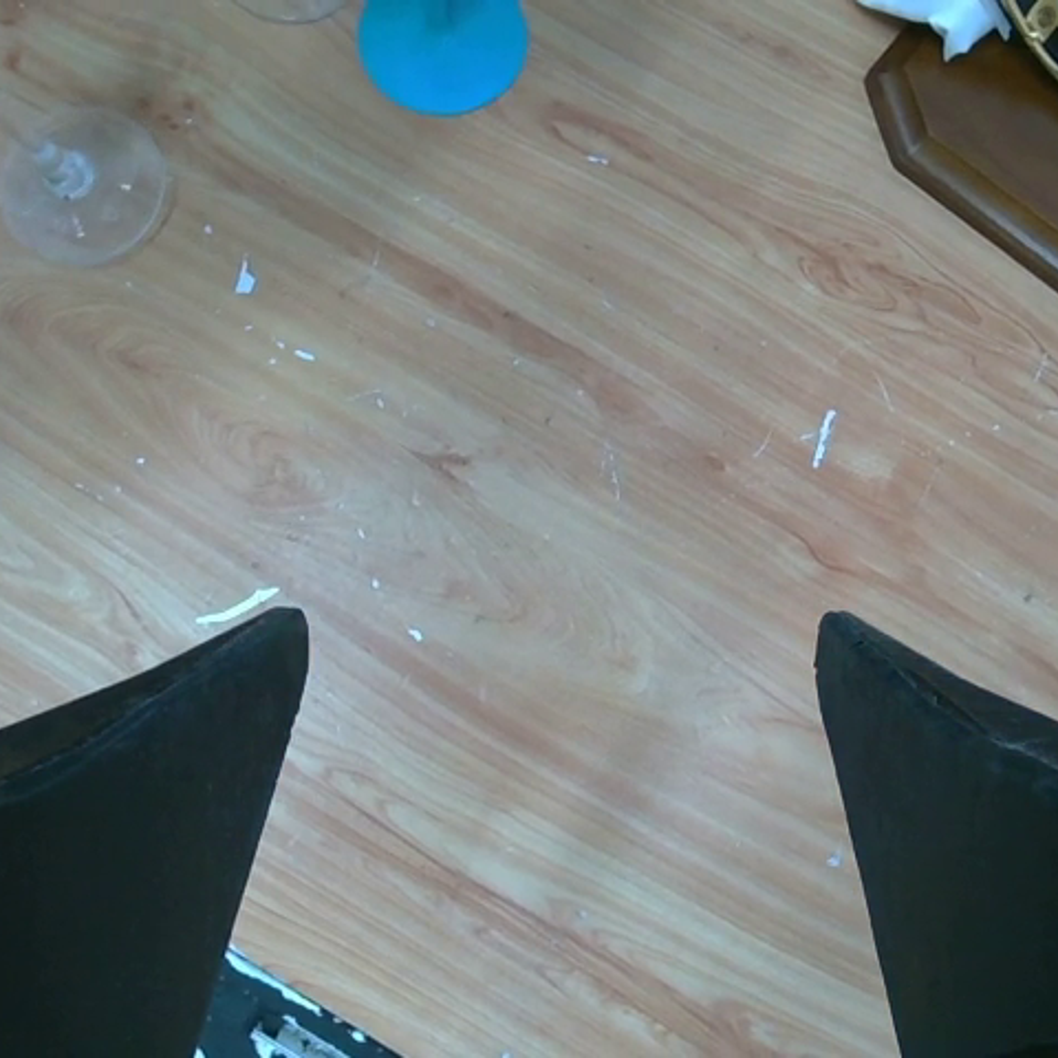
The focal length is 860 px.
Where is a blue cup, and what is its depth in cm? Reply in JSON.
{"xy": [441, 56], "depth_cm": 37.4}
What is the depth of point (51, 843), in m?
0.080
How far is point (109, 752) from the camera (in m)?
0.089
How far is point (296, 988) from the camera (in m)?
0.323
